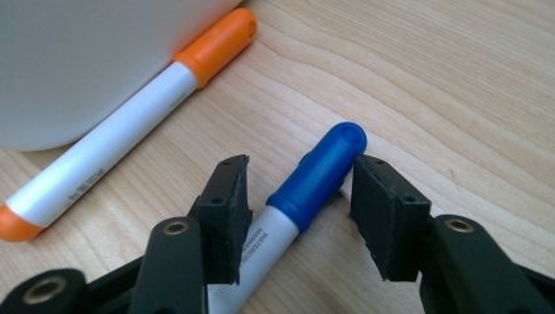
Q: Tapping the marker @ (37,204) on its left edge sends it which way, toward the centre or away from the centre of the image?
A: toward the centre
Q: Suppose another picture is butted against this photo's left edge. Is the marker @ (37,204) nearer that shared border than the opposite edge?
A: yes
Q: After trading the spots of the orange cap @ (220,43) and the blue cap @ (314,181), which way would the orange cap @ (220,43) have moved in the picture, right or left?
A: right
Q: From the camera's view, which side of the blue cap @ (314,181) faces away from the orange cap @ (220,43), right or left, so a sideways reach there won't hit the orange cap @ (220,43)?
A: right
